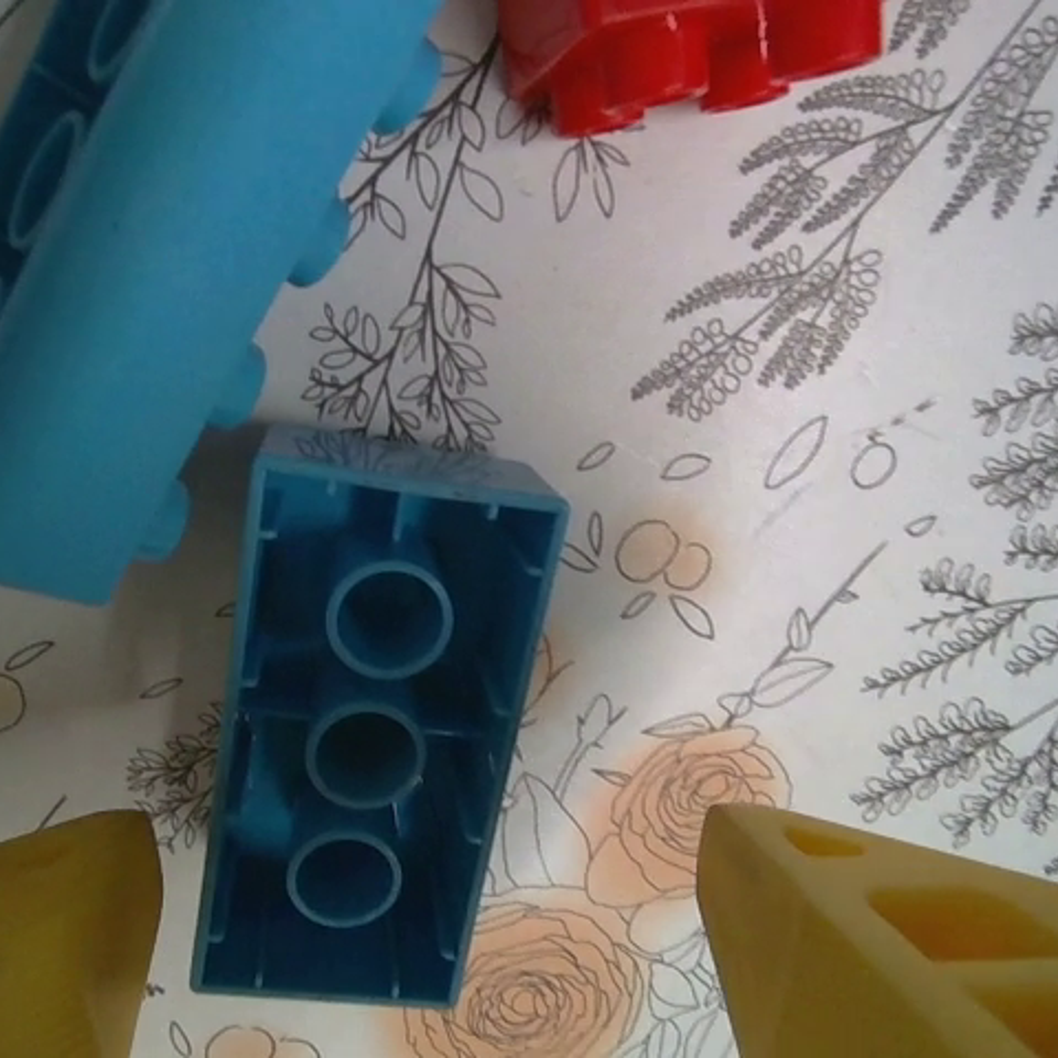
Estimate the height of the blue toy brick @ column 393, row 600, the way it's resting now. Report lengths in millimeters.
24 millimeters
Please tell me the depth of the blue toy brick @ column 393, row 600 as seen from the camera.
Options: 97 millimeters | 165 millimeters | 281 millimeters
97 millimeters
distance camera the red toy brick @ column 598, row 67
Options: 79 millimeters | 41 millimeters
79 millimeters
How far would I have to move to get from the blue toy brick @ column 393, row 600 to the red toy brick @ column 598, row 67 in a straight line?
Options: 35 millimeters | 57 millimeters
57 millimeters
